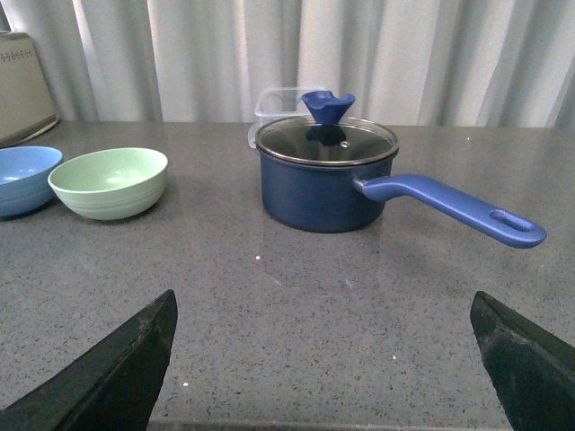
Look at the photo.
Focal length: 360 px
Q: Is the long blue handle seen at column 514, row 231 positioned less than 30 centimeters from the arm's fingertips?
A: Yes
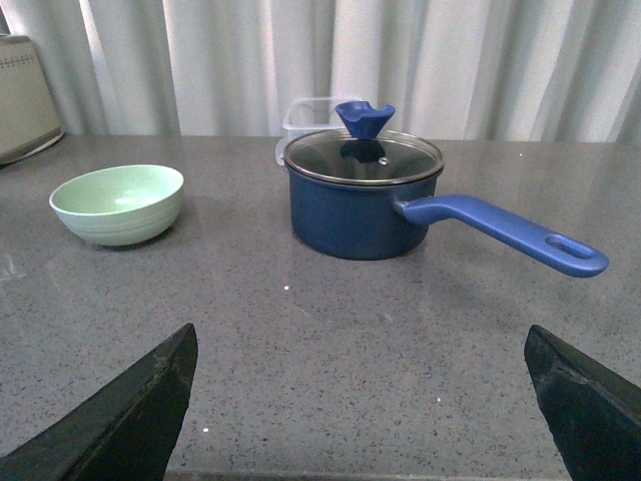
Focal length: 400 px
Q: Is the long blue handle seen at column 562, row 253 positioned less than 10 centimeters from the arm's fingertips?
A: No
